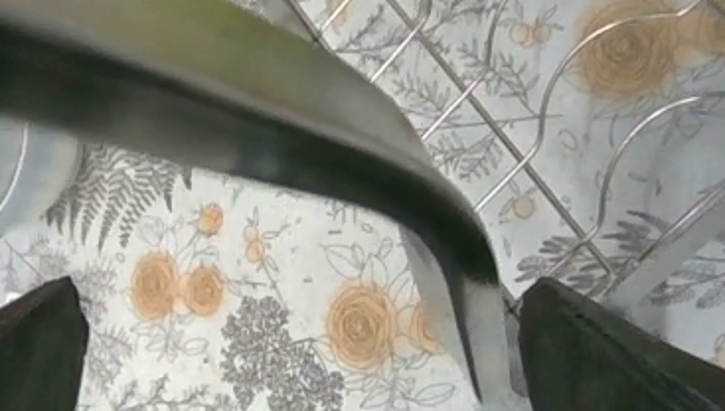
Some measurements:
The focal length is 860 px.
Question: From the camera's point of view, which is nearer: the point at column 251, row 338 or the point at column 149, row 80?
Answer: point at column 149, row 80

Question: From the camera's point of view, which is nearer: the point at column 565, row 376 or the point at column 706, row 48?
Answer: point at column 565, row 376

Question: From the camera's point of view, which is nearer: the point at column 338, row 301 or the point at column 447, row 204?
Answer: point at column 447, row 204

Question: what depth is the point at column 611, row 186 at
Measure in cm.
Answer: 34.8

